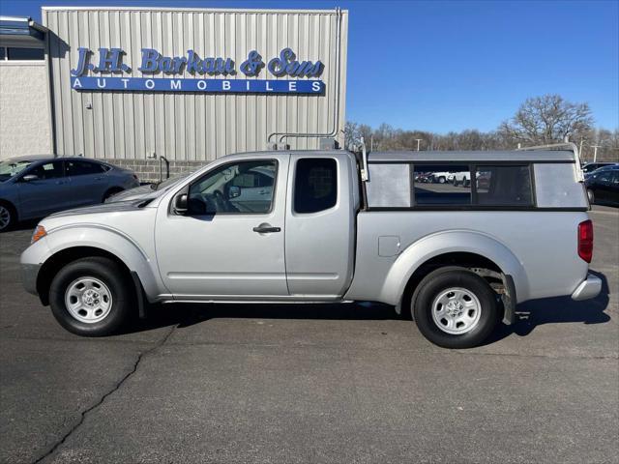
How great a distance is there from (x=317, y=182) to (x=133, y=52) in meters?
13.4

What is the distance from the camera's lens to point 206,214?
456 centimetres

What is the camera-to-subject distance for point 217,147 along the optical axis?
16.0 m

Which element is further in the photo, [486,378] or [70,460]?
[486,378]

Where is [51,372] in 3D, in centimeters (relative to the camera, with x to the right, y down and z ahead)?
(-209, 114, 390)

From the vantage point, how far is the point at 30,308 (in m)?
5.57

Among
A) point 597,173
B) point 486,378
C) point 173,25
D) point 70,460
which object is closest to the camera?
point 70,460

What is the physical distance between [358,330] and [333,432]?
6.43ft

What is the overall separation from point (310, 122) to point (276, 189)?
11788 mm

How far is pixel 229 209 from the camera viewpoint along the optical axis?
465 centimetres

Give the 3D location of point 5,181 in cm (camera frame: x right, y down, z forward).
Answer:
(-635, -106, 1005)

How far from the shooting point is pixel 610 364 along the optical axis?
168 inches

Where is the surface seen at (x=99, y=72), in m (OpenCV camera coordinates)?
(-6.80, -5.14, 15.56)

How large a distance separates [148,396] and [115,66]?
14.5 metres

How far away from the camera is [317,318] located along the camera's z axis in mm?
5352

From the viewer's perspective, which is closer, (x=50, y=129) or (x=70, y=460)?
(x=70, y=460)

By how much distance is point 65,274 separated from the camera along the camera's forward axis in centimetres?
460

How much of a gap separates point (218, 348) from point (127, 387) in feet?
3.13

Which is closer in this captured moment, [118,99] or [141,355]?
[141,355]

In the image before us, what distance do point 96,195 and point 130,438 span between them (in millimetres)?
9469

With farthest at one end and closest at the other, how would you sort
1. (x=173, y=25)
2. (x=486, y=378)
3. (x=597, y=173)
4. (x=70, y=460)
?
(x=597, y=173) > (x=173, y=25) > (x=486, y=378) > (x=70, y=460)

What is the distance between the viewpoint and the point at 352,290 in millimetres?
4625

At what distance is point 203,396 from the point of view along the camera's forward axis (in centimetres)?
356
